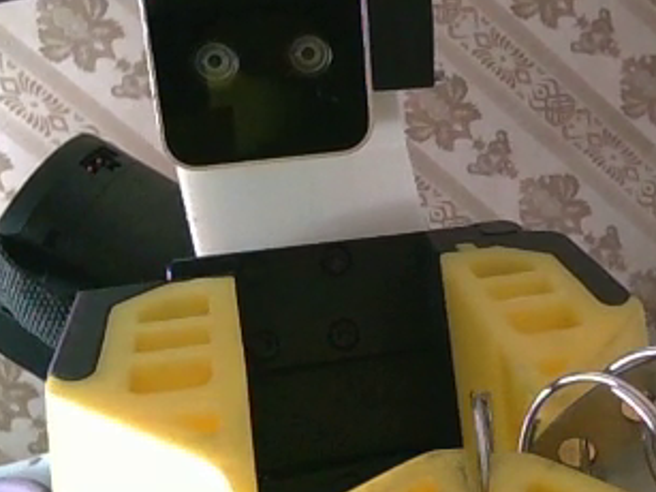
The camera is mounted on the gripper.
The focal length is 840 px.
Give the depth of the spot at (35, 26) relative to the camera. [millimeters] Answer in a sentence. The spot at (35, 26) has a depth from the camera of 708 millimeters.
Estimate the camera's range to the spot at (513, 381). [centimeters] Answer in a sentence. Measured from the camera, the spot at (513, 381) is 11.5 centimeters away.
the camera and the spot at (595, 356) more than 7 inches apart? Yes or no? no
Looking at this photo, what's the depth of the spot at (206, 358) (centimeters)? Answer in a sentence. From the lens, the spot at (206, 358) is about 12.5 centimeters away.
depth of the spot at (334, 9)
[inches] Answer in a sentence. In this image, the depth of the spot at (334, 9) is roughly 6.6 inches.
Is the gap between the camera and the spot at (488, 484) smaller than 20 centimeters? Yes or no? yes
